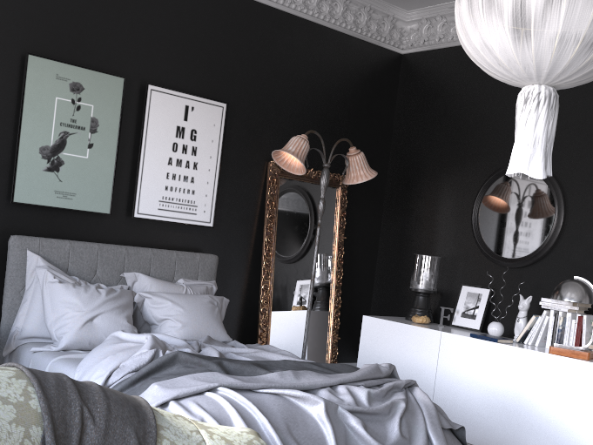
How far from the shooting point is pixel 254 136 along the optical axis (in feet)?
22.7

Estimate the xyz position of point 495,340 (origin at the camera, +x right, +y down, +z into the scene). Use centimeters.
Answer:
(156, 92, 606)

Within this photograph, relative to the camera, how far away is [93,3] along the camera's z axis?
5.87 m

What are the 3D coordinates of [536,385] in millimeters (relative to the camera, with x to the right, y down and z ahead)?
(1789, 1213, 5731)

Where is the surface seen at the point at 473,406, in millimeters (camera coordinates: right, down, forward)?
(1414, 1469, 6131)

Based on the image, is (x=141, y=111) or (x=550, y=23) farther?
(x=141, y=111)

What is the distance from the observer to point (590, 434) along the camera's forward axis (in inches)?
211

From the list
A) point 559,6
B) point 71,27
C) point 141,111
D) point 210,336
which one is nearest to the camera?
point 559,6

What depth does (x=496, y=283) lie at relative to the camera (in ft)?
22.6

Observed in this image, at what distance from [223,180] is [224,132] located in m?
0.41

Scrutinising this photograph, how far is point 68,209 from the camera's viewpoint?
576 cm

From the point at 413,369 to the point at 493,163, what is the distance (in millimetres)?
2001

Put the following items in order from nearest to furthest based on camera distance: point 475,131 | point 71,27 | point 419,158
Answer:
point 71,27, point 475,131, point 419,158

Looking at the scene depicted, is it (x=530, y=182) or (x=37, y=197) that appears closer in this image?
(x=37, y=197)

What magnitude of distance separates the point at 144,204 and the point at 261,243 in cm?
128

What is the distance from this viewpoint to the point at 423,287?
23.5ft

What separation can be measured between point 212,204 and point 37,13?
2.03 m

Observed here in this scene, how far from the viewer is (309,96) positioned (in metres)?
7.30

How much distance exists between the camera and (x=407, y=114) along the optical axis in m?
7.91

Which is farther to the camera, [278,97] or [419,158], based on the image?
[419,158]

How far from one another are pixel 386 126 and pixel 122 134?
298 cm

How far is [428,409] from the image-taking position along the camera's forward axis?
174 inches

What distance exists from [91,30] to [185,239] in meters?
1.80
